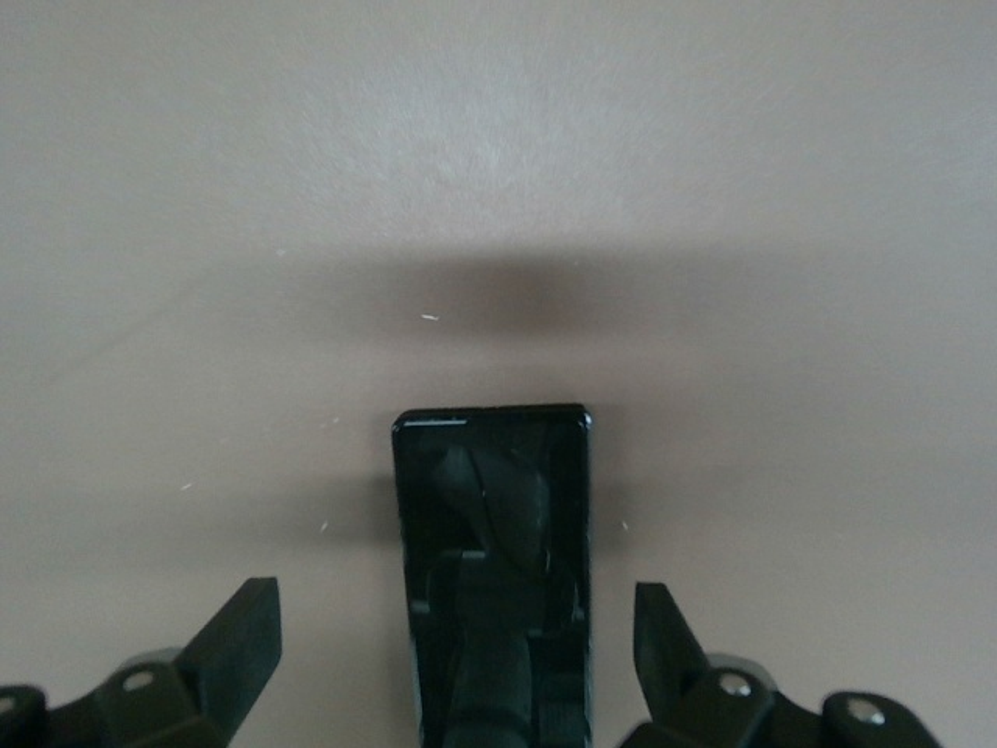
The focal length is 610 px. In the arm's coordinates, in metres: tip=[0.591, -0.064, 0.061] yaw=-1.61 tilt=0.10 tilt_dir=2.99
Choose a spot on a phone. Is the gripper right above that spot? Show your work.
Phone: at (496, 578)
Where the gripper would land: (472, 511)
Gap right in the image ≈ 0.009 m
Gap up in the image ≈ -0.027 m
Image right, in the arm's axes = (cos(yaw), sin(yaw)) = (cos(-1.61), sin(-1.61)) = (-0.039, -0.999)
Image up, in the arm's axes = (-sin(yaw), cos(yaw)) = (0.999, -0.039)
Move = gap right × image right + gap up × image up = 0.009 × (-0.039, -0.999) + (-0.027) × (0.999, -0.039) = (-0.027, -0.008) m
Goal = tip + move = (0.591, -0.064) + (-0.027, -0.008) = (0.564, -0.072) m
Distance to move = √((-0.027)² + (-0.008)²) = 0.028 m
Lined up (within 0.02 m)? 0.028 ≥ 0.02, so no
